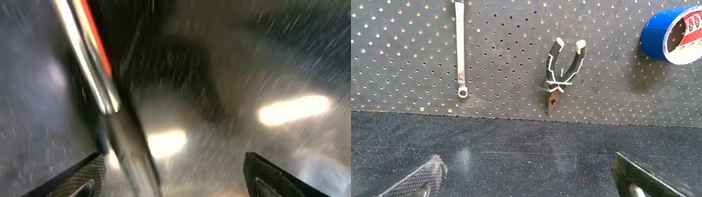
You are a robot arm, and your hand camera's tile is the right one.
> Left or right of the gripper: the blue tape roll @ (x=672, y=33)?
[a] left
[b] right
b
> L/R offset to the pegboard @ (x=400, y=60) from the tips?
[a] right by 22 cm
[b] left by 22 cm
b
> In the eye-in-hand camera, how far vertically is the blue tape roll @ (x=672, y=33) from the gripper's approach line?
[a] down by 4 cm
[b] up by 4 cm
b
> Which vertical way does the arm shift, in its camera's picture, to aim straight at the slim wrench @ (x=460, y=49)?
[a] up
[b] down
a
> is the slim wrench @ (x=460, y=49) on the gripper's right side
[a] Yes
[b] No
b
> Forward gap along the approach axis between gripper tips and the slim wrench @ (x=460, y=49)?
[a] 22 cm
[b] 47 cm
a
